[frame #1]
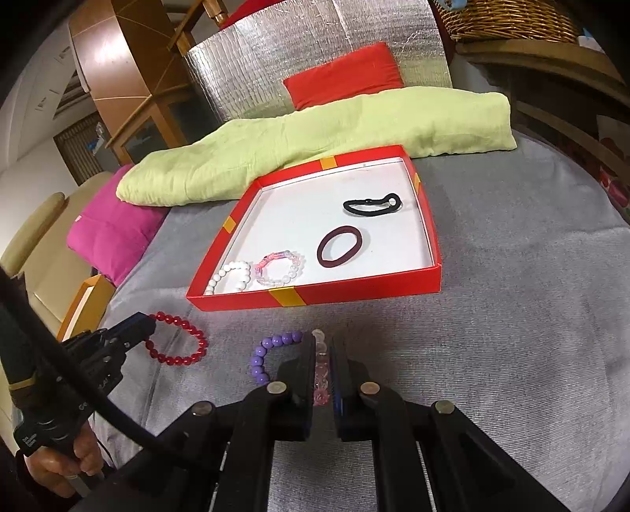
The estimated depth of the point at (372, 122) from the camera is 359mm.
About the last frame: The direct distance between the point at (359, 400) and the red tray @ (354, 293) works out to 126mm.
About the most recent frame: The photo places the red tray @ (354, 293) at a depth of 195mm.
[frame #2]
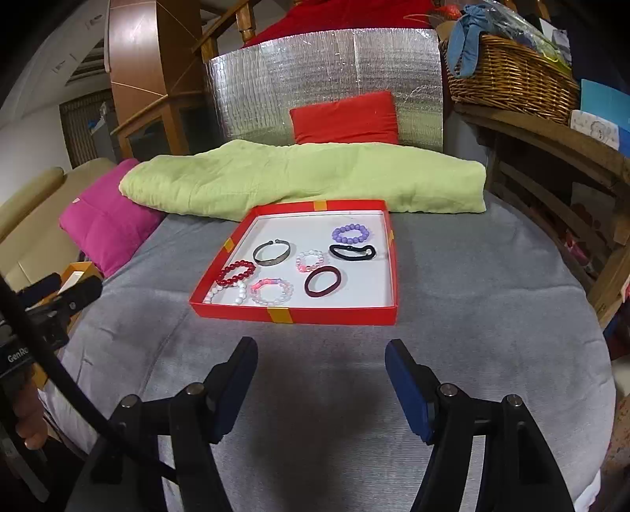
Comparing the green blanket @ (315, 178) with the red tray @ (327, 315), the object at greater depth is the green blanket.
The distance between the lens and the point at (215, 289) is 338mm.
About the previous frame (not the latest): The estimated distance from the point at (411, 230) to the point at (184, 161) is 509mm.
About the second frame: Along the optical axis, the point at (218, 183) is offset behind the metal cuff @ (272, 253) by 73mm.
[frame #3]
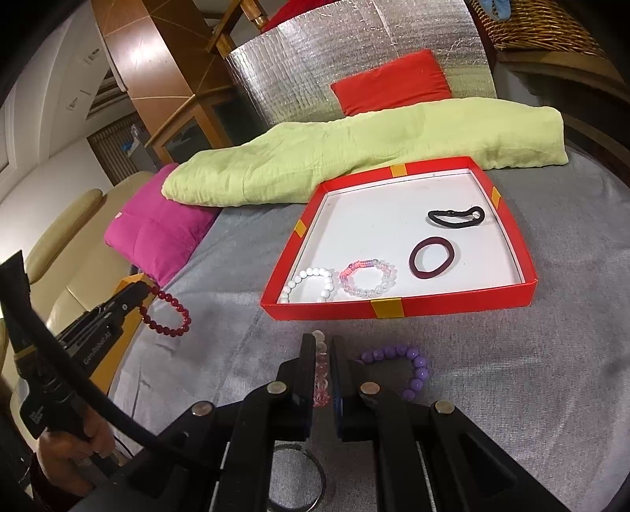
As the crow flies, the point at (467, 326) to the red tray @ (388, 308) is 71mm.
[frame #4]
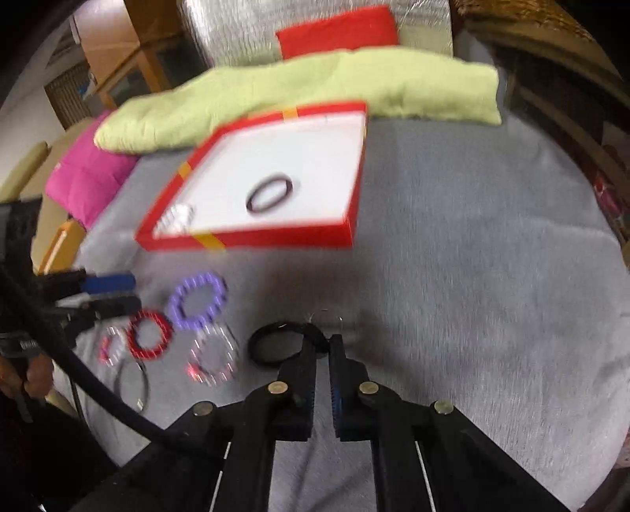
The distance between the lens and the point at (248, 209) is 228mm.
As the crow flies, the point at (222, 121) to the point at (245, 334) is 384mm.
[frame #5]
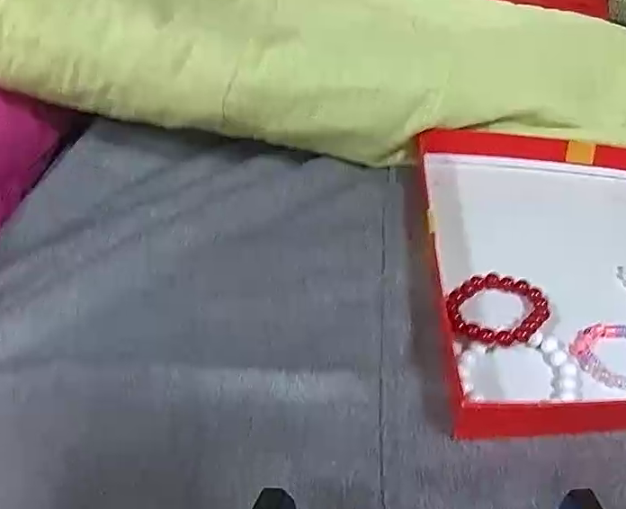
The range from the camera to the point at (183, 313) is 325mm.
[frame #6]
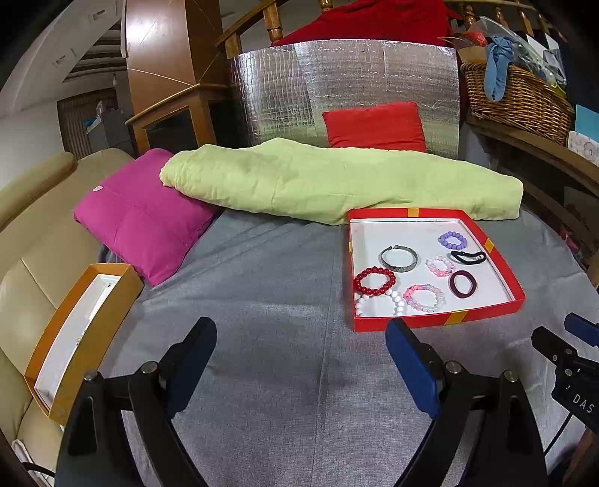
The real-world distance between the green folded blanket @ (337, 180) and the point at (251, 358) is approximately 360mm.
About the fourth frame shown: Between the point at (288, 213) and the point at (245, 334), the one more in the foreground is the point at (245, 334).
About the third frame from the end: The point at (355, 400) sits 75mm from the camera.
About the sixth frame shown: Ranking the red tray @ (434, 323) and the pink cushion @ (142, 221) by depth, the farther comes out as the pink cushion.
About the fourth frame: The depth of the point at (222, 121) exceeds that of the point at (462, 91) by 110mm.
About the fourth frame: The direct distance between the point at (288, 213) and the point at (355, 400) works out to 179mm.
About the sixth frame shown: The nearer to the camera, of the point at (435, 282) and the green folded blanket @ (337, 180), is the point at (435, 282).
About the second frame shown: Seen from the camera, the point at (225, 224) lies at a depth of 511mm.
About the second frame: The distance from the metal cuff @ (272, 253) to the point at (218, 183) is 228mm.
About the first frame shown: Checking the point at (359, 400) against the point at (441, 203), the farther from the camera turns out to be the point at (441, 203).
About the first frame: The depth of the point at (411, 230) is 231mm.
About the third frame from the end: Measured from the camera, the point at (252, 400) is 70mm away.
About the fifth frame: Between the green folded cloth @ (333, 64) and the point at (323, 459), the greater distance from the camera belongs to the green folded cloth @ (333, 64).
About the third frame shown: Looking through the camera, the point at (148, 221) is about 522mm away.
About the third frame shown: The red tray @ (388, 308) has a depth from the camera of 195mm.
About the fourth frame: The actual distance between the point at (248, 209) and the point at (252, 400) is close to 197mm.
